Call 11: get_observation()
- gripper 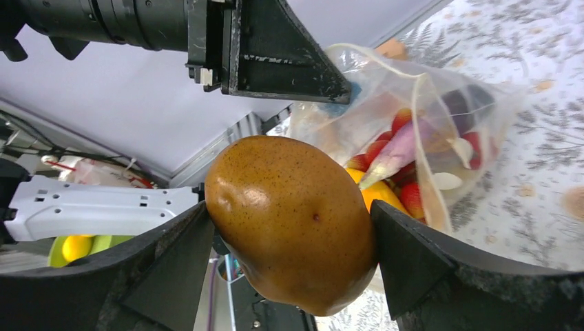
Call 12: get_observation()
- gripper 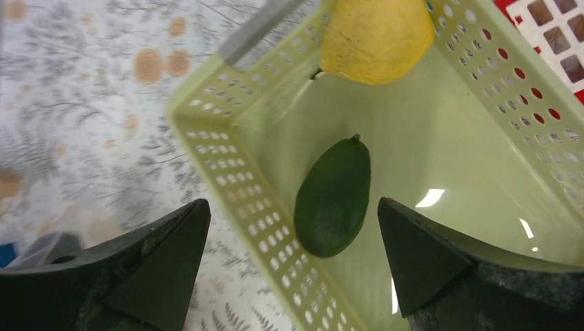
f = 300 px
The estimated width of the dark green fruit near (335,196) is 5 cm.
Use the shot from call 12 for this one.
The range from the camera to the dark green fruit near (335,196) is 22 cm.
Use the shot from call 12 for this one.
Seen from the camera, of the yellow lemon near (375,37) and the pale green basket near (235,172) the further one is the pale green basket.
